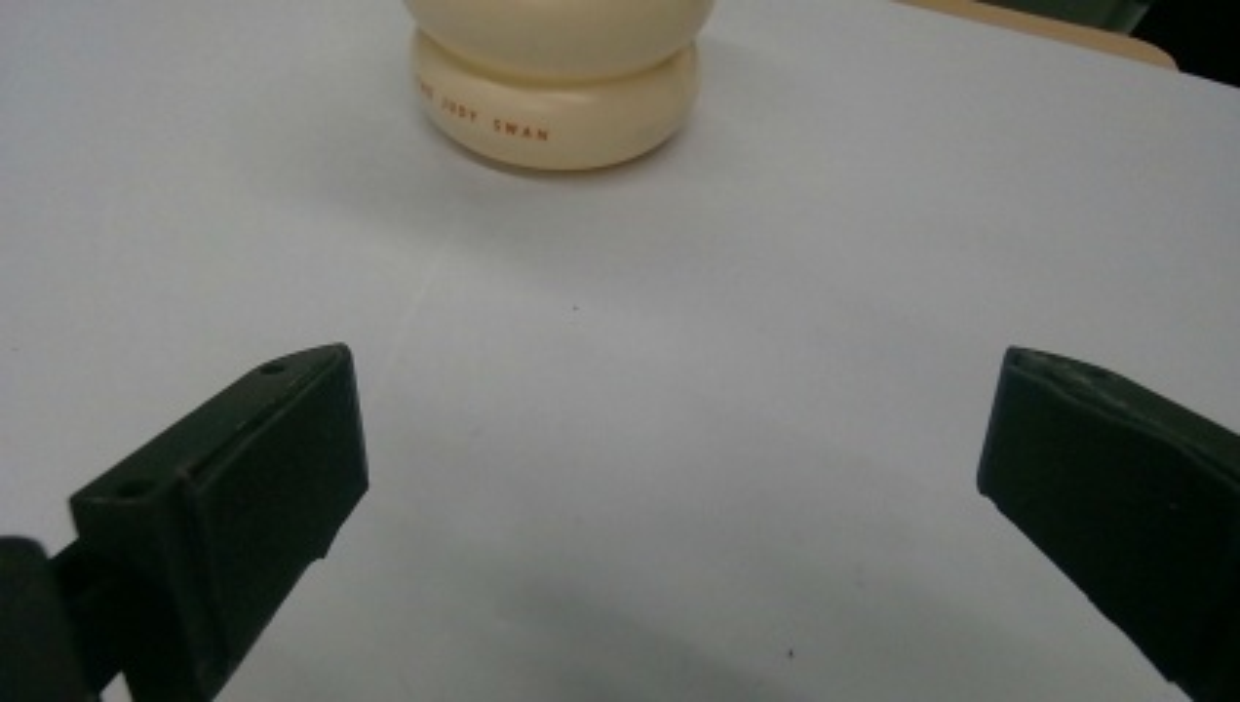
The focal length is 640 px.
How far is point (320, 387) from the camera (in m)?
0.08
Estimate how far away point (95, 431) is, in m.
0.14
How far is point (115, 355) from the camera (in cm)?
15.7
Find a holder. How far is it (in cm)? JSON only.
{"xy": [557, 89], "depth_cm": 18.8}
